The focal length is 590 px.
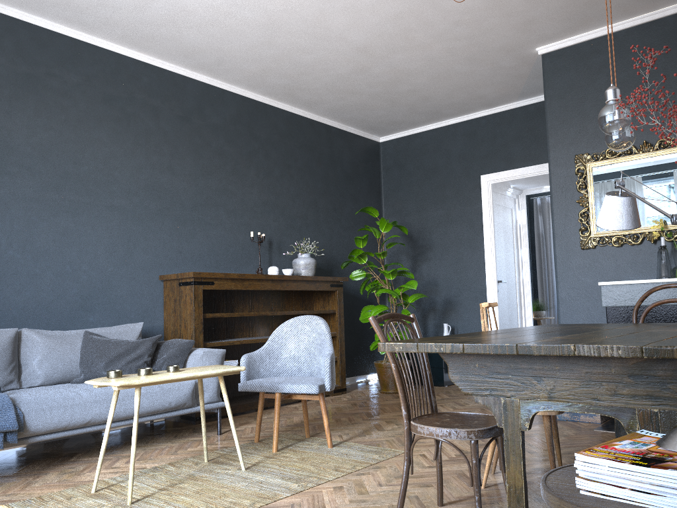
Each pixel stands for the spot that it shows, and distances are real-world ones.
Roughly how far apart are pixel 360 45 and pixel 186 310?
257 cm

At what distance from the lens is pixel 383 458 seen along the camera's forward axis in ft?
10.8

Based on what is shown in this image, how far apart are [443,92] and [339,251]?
2032 millimetres

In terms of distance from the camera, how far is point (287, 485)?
2819 mm

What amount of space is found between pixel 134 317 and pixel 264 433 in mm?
1434

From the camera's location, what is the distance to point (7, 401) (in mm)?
3049

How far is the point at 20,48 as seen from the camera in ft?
13.5

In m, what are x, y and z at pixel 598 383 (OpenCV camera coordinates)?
(0.74, 0.34, 1.66)

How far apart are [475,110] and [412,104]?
77 cm

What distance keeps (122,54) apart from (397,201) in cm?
365

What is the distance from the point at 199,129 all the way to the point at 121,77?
0.80 metres

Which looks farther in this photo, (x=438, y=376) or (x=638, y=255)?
(x=438, y=376)

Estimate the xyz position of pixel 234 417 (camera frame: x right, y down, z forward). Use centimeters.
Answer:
(-84, 125, 474)

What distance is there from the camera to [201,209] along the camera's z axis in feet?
17.1

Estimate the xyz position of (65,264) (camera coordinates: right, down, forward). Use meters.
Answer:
(-1.97, 0.01, 4.23)

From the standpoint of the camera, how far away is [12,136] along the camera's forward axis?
4.02 meters

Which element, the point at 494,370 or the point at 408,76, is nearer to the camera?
the point at 494,370

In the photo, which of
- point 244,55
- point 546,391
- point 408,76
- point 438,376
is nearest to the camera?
point 546,391

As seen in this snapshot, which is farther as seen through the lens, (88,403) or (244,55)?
(244,55)

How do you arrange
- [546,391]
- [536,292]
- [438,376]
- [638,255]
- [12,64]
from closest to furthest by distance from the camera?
[546,391] < [12,64] < [638,255] < [438,376] < [536,292]

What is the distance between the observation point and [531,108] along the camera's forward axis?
20.3 ft

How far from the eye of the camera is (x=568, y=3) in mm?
4256

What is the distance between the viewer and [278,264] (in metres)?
5.89
